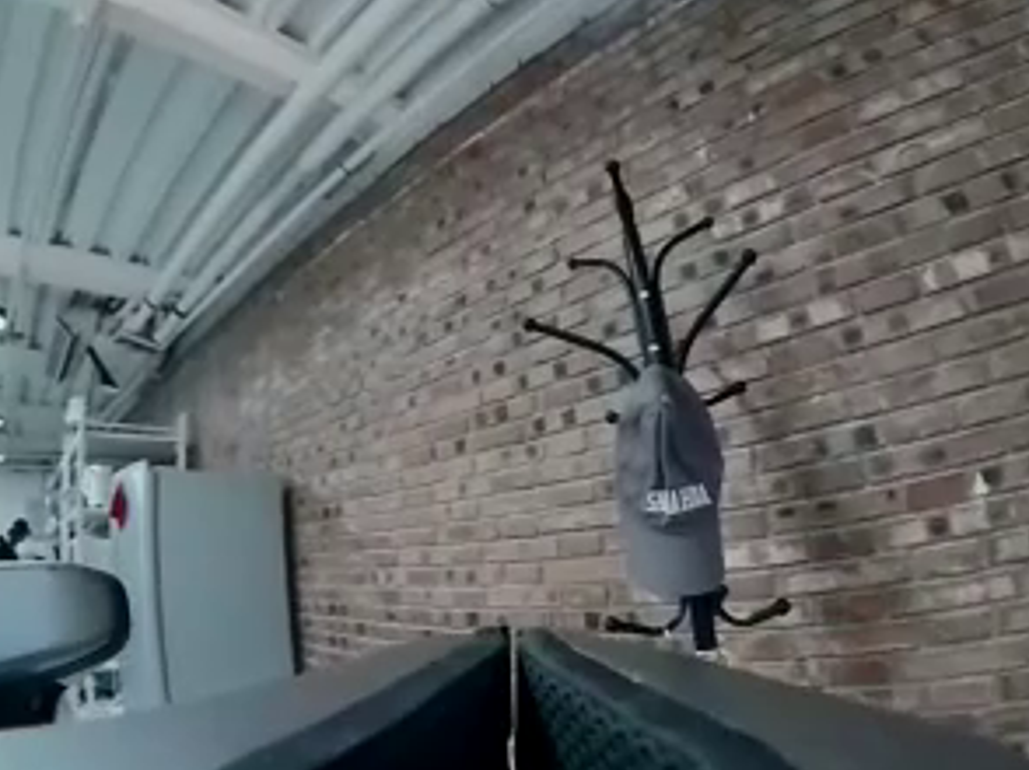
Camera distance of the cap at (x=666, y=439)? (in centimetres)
The cap at (x=666, y=439) has a depth from the camera of 61.2 cm.
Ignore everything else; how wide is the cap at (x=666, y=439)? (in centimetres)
Width-wise, the cap at (x=666, y=439) comes in at 12.5 cm.
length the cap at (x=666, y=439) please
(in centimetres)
Measured end to end, the cap at (x=666, y=439) is approximately 28.7 cm.
